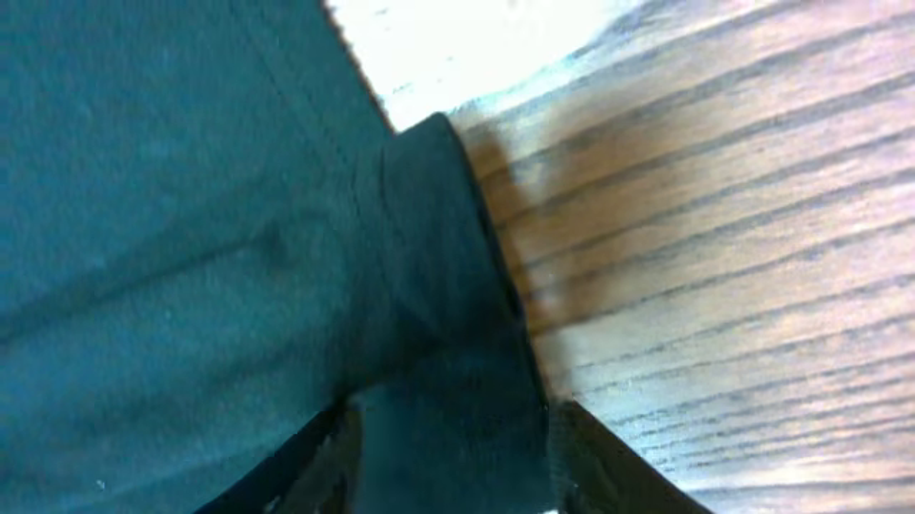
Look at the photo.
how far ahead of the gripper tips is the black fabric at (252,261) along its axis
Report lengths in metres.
0.036
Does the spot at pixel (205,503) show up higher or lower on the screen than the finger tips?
lower
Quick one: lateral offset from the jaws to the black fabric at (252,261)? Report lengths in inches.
2.1 left
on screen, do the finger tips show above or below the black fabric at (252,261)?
below
